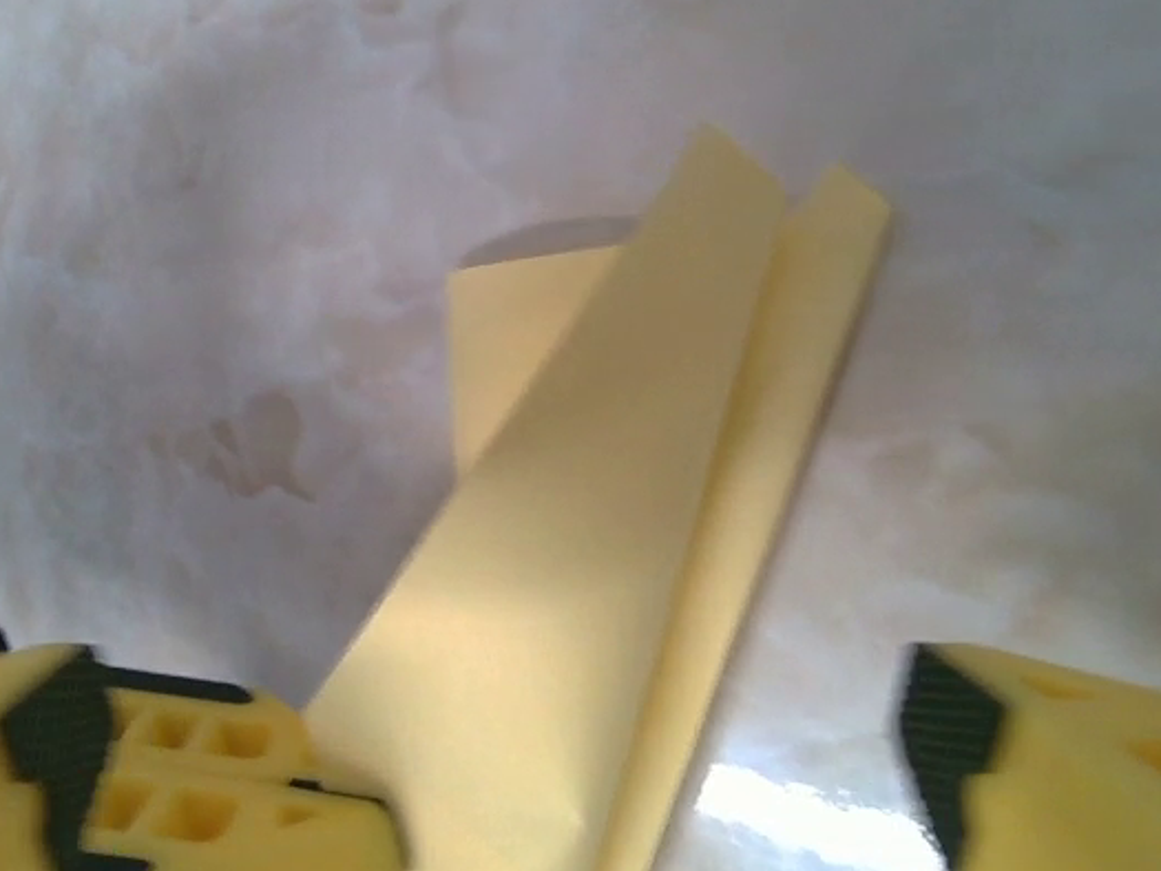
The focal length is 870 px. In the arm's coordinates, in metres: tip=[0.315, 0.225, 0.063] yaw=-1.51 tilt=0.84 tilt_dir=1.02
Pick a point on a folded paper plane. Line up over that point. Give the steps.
Folded paper plane: at (613, 527)
Going straight down, the gripper lands at: (735, 590)
Error right in the picture ≈ -0.009 m
Error up in the picture ≈ 0.012 m
Picture right, in the arm's axes = (cos(yaw), sin(yaw)) = (cos(-1.51), sin(-1.51)) = (0.061, -0.998)
Picture up, in the arm's axes = (-sin(yaw), cos(yaw)) = (0.998, 0.061)
Move = error right · picture right + error up · picture up = -0.009 · (0.061, -0.998) + 0.012 · (0.998, 0.061) = (0.011, 0.010) m
Target = tip + move = (0.315, 0.225) + (0.011, 0.010) = (0.326, 0.235) m
Distance to move = √(0.011² + 0.010²) = 0.015 m
Lined up to begin with (within 0.02 m)? 0.015 < 0.02, so yes
